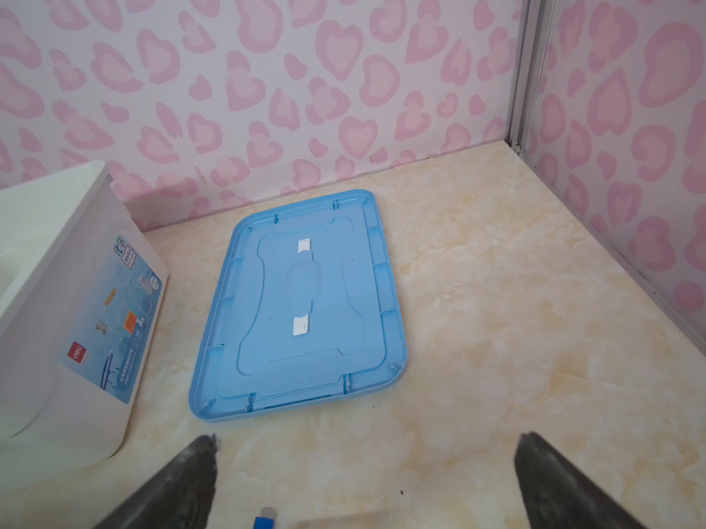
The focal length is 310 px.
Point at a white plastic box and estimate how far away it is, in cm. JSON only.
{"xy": [47, 273], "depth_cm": 28.3}
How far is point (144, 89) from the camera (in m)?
0.48
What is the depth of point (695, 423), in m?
0.25
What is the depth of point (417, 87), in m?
0.53
